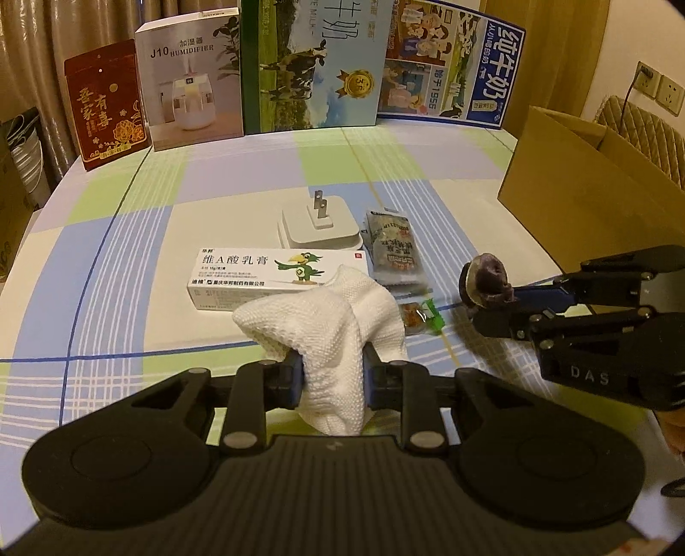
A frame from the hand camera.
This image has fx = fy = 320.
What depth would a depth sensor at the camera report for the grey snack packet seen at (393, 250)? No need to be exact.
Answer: 24 cm.
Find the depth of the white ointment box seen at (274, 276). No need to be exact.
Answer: 21 cm.
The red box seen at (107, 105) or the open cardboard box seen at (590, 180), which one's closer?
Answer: The open cardboard box.
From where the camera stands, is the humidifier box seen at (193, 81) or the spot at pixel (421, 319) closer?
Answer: The spot at pixel (421, 319).
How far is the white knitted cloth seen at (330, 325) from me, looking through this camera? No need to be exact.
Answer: 13 cm.
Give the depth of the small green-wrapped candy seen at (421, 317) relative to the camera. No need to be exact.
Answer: 22 cm.
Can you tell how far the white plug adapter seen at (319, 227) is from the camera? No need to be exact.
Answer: 24 cm.
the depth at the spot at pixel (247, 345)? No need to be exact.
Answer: 21 cm.
